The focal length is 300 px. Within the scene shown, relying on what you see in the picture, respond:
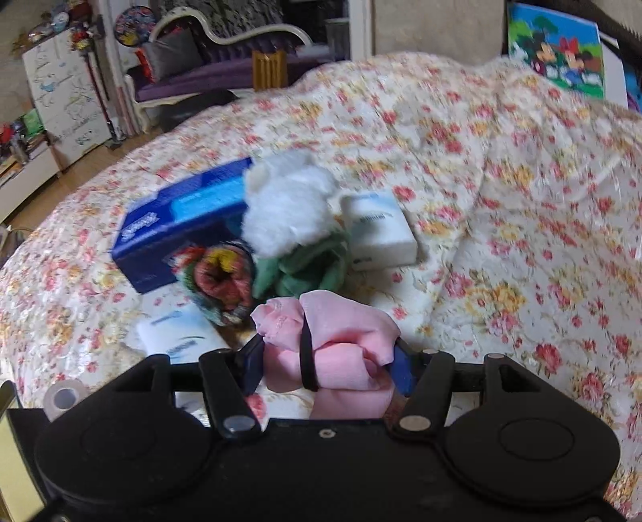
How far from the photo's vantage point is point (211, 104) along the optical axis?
108.4 centimetres

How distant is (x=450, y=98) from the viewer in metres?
0.37

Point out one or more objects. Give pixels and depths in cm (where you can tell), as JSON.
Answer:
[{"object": "white fluffy toy", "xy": [285, 209], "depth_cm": 15.4}, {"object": "green cloth", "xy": [309, 265], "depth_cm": 18.3}, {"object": "tape roll", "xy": [64, 396]}, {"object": "floral bedspread", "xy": [502, 225], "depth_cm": 25.9}, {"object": "rolled multicoloured sock", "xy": [221, 281], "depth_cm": 18.4}, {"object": "dark blue box", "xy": [177, 225], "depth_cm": 22.2}]

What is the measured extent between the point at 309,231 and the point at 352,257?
2.99 inches

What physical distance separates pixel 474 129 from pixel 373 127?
15.2 cm

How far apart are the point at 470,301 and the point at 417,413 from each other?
0.16 m

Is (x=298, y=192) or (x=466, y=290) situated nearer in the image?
(x=298, y=192)

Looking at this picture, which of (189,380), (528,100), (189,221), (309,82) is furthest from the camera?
(309,82)

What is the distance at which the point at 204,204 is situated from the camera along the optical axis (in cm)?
23.1

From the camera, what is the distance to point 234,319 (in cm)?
19.1

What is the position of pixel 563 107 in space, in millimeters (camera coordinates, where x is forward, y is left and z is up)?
(322, -380, 255)

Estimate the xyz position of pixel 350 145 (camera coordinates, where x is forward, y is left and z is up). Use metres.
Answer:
(0.392, -0.030, 0.166)

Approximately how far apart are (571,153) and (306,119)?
424 millimetres

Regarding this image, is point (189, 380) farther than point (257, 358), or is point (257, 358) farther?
point (257, 358)

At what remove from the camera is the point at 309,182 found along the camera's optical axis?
172 mm

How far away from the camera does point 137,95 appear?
1.51 m

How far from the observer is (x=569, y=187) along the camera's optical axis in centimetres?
30.6

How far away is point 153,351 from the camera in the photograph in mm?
157
